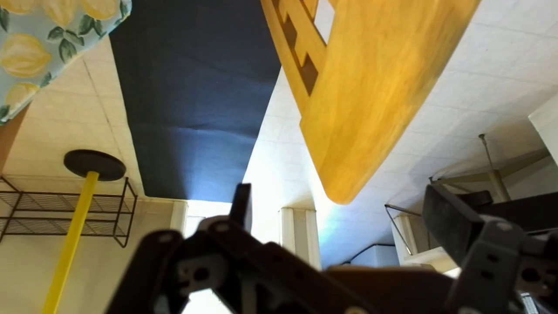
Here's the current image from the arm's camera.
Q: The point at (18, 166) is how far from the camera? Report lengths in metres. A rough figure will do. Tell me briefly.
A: The point at (18, 166) sits about 2.1 meters away.
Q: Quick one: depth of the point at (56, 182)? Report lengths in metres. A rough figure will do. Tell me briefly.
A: Estimated at 2.3 meters.
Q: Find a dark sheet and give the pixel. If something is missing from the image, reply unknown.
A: (196, 87)
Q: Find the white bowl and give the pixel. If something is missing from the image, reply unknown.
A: unknown
